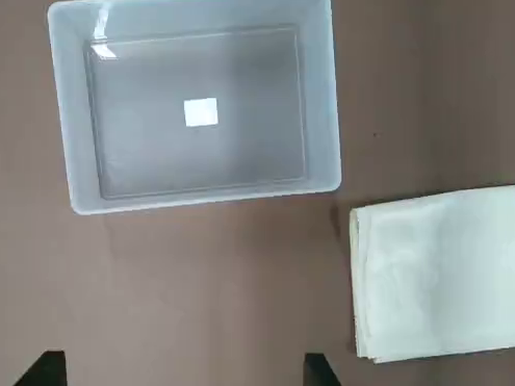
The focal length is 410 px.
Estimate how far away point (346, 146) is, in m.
0.58
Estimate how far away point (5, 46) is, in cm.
55.2
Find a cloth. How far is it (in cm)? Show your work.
Location: (446, 264)
Edge pixels: (441, 195), (455, 353)
Size in the image = √((455 - 441)² + (353 - 195)²) = 159 px
Physical size ≈ 23.9 cm
Depth = focal length · physical size / size in the image = 410 · 23.9 / 159 = 61.6 cm
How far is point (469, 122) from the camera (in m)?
0.58
